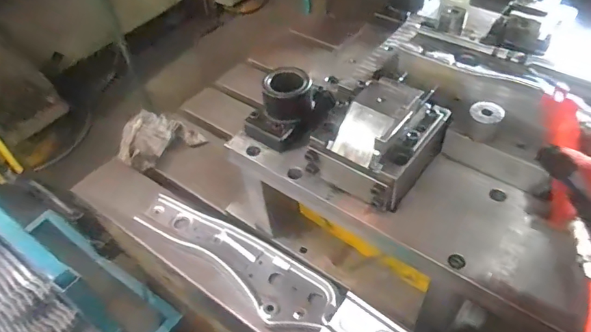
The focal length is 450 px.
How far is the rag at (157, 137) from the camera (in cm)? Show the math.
Edges: (118, 159), (191, 125)
Actual size ~ 17.5 cm
Size in pixels = sqrt((191 - 118)**2 + (159 - 125)**2) = 81 px
Distance = focal length * actual size / size in pixels = 450 * 17.5 / 81 = 97.2 cm
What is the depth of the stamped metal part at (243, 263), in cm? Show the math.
Edges: (147, 209), (328, 320)
Actual size ~ 37.4 cm
Size in pixels = sqrt((328 - 147)**2 + (320 - 209)**2) = 212 px
Distance = focal length * actual size / size in pixels = 450 * 37.4 / 212 = 79.4 cm
